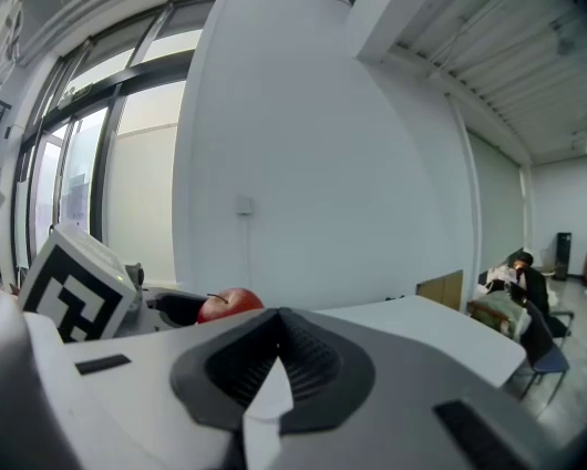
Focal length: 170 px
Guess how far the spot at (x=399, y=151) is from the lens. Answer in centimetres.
~91.4 cm
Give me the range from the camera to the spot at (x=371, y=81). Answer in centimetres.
~85.7 cm
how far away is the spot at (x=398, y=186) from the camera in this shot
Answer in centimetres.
~92.0 cm
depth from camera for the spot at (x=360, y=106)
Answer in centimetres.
~84.9 cm
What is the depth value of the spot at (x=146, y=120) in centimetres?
~88.9 cm
